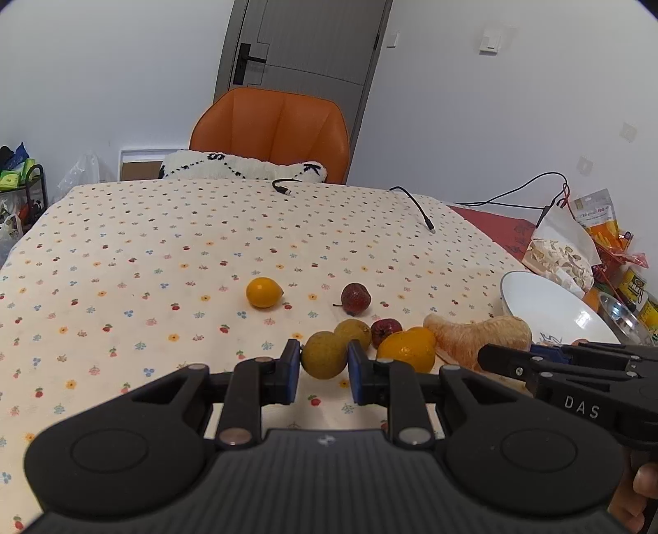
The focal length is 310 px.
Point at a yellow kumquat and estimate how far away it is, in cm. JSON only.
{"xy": [264, 292], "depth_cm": 22.3}
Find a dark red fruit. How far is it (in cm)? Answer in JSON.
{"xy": [356, 299], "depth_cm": 24.1}
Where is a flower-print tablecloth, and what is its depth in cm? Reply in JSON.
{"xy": [165, 255], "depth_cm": 25.9}
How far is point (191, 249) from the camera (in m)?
0.276
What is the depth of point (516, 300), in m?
0.298
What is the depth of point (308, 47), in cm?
132.0
